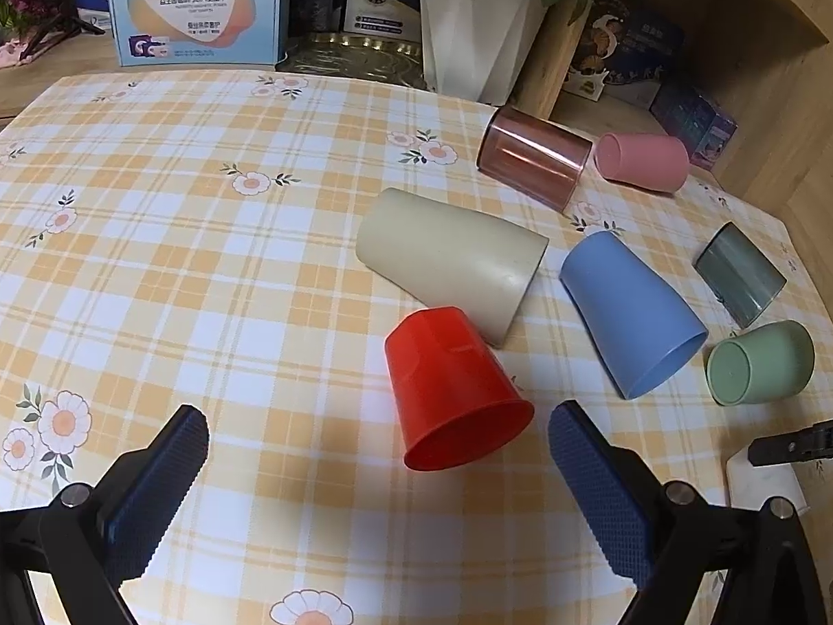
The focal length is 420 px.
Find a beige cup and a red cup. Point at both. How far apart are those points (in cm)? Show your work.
Beige cup: at (445, 254), depth ~ 23.2 cm
Red cup: at (460, 409), depth ~ 16.8 cm
Gap in the image plane ~ 6.9 cm
Depth gap = 23.2 - 16.8 = 6.4 cm
Straight-line distance = sqrt(gap in the image plane**2 + depth gap**2) = sqrt(6.9**2 + 6.4**2) = 9.4 cm
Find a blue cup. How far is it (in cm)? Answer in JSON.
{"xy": [644, 331], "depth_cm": 21.5}
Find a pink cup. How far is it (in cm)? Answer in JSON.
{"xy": [644, 161], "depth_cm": 38.8}
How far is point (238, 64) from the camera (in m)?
0.533
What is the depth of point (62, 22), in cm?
58.6
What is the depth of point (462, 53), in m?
0.449
